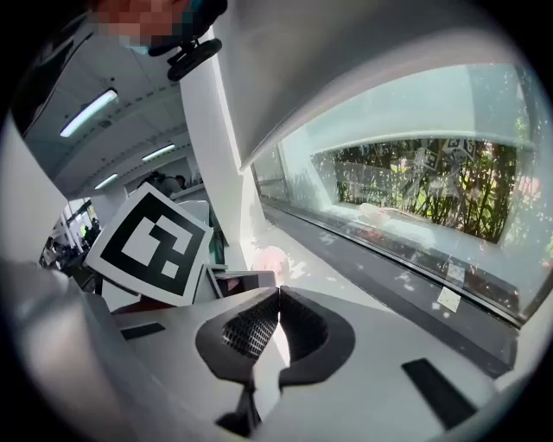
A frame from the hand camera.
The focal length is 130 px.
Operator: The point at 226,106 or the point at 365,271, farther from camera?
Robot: The point at 226,106.
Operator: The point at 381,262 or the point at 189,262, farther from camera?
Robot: The point at 381,262.
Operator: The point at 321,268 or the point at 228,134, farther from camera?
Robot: The point at 228,134.
